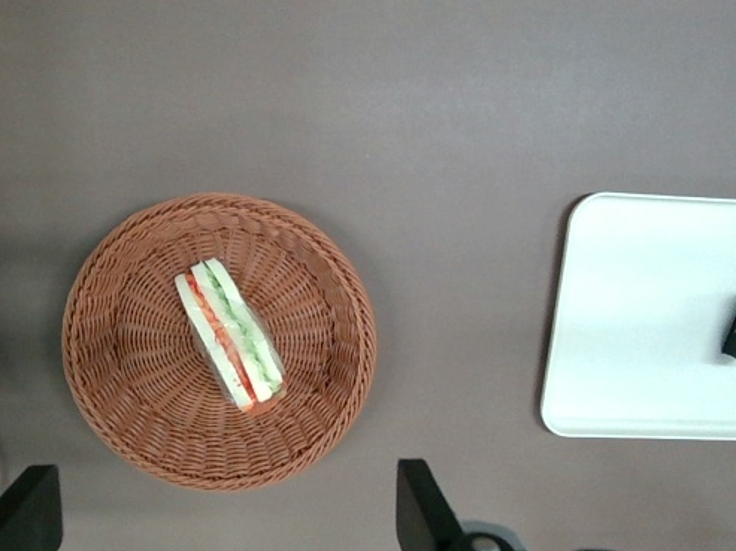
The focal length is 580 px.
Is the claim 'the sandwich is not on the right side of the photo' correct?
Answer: Yes.
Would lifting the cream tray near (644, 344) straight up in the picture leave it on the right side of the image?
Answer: Yes.
